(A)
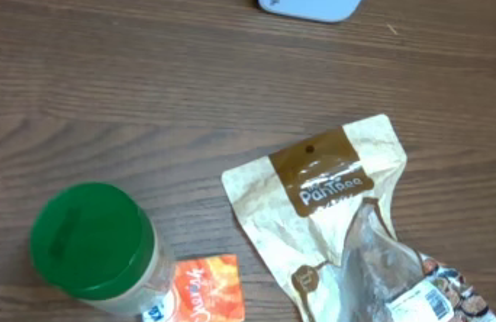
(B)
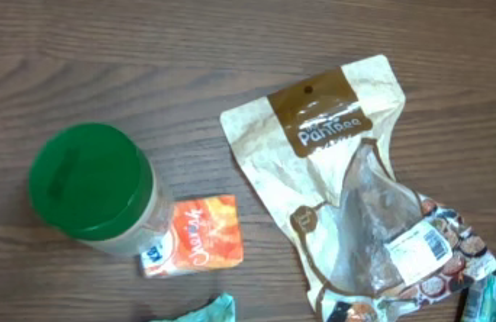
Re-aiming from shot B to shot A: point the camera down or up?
up
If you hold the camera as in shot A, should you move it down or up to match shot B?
down
